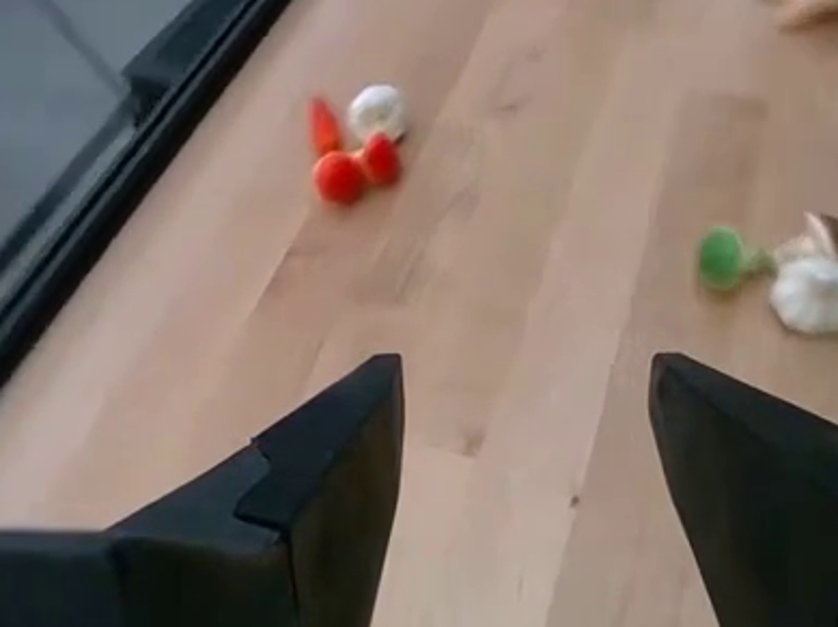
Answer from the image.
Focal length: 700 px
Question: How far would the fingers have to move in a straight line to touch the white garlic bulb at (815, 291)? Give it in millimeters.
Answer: 242

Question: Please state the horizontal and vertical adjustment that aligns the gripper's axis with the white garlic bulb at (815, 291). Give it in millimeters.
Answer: right 143, down 55

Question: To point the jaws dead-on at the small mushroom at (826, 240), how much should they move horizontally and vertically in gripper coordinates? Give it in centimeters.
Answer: right 15.5, down 3.8

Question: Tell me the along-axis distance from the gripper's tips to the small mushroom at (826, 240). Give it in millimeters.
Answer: 209

